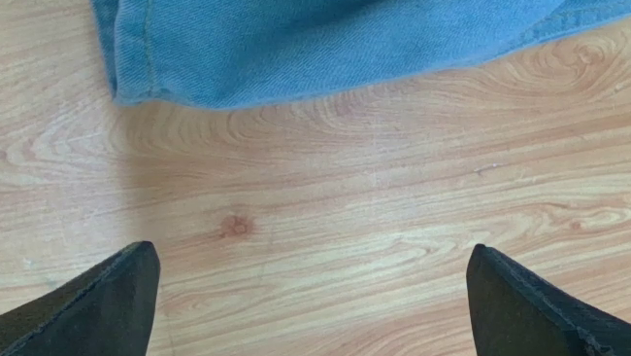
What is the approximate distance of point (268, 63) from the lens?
0.267 m

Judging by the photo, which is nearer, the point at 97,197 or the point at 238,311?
the point at 97,197

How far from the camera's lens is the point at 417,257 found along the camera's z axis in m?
0.330

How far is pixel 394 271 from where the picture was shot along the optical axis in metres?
0.329

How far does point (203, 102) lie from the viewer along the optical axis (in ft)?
0.861

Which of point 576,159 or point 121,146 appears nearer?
point 121,146

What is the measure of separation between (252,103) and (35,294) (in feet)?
0.442

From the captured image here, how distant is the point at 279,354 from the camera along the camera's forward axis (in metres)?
0.323

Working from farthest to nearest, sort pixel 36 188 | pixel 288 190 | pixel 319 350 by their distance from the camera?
pixel 319 350, pixel 288 190, pixel 36 188

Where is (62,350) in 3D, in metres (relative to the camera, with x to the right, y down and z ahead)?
(-0.038, 0.026, 0.093)

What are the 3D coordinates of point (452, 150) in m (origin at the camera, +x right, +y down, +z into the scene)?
(0.070, -0.014, 0.322)

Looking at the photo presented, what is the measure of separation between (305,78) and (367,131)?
5.4cm

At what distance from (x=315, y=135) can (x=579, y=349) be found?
0.225 metres

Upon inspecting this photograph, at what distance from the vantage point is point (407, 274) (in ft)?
1.085

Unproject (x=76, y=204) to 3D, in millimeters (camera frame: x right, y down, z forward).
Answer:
(-108, 12, 285)

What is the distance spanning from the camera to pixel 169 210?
0.295 meters

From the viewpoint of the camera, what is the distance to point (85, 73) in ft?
0.901

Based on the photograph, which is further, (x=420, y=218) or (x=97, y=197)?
(x=420, y=218)

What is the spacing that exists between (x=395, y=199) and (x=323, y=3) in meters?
0.105

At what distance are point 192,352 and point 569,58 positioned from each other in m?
0.244

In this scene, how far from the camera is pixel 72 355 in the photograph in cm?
9.7

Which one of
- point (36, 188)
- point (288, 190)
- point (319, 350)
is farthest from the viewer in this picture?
point (319, 350)
